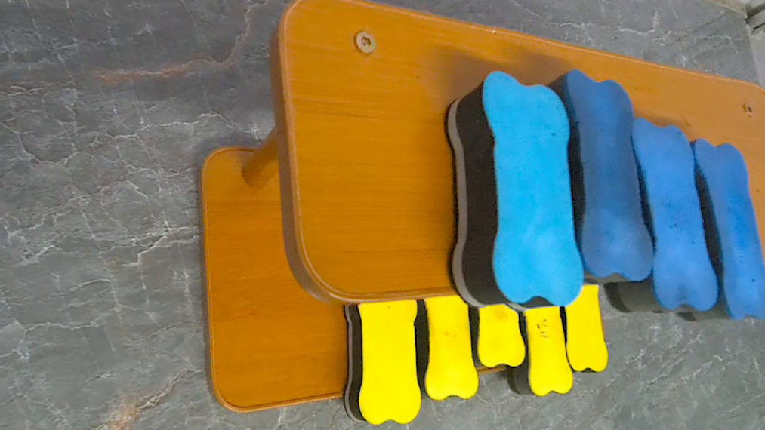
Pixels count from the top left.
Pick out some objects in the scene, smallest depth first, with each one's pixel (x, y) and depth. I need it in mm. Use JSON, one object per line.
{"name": "blue sponge eraser", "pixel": [516, 244], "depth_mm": 155}
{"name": "small blue object", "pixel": [536, 254], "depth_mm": 158}
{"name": "small blue object", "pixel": [615, 239], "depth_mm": 173}
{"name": "small blue object", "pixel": [684, 275], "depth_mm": 188}

